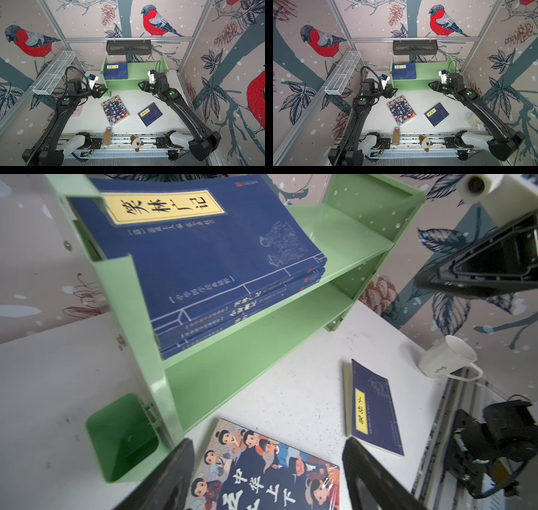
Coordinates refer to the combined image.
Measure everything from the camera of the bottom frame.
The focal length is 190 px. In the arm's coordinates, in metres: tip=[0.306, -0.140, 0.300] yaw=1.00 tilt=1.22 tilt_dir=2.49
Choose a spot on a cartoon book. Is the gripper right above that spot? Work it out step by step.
Cartoon book: at (262, 479)
Spot straight below the gripper: (230, 499)
Offset right in the picture: about 0.048 m
Offset up in the picture: about 0.024 m
Picture right, in the arm's axes = (cos(yaw), sin(yaw)) = (cos(1.00), sin(1.00)) = (0.540, 0.841)
Picture up, in the arm's axes = (-sin(yaw), cos(yaw)) = (-0.841, 0.540)
Move = offset right * picture right + offset up * picture up = 0.048 * (0.540, 0.841) + 0.024 * (-0.841, 0.540) = (0.006, 0.053) m
Target = tip + move = (0.306, -0.140) + (0.006, 0.053) = (0.312, -0.087) m
Distance to move = sqrt(0.006^2 + 0.053^2) = 0.053 m
Lined up (within 0.02 m)? 0.053 >= 0.02, so no
